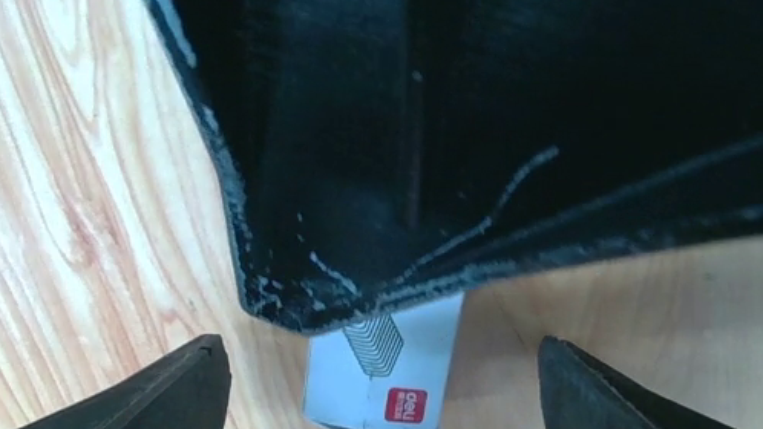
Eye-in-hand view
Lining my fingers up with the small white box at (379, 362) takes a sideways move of 0.004m to the right.
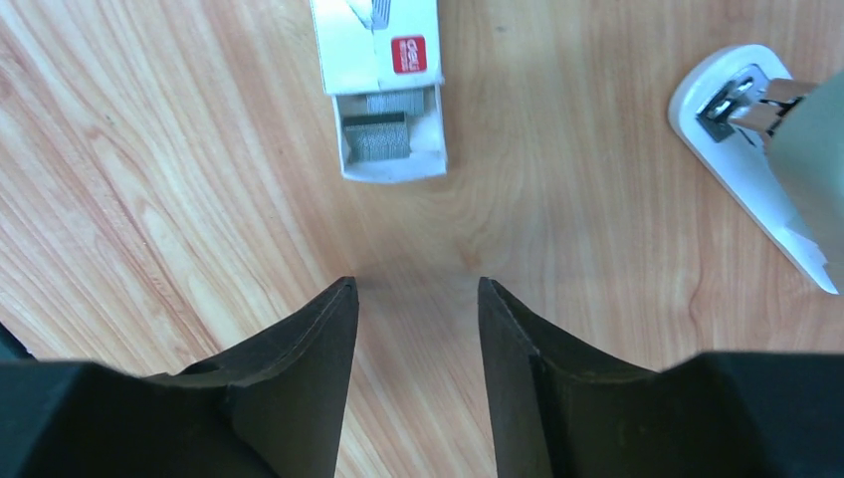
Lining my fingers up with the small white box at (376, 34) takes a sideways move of 0.004m to the left.
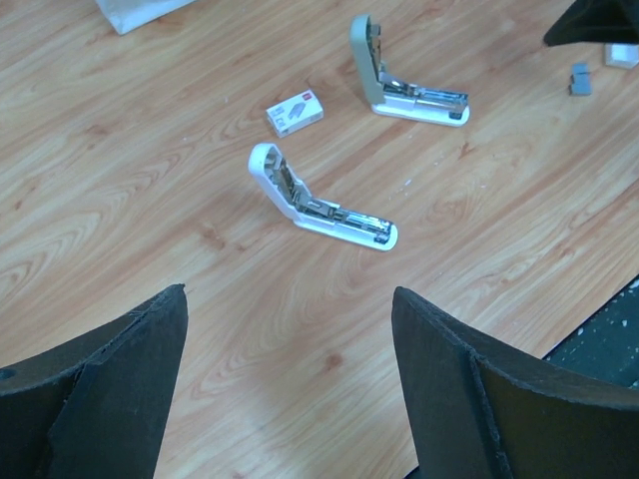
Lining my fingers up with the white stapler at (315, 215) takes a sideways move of 0.023m to the right.
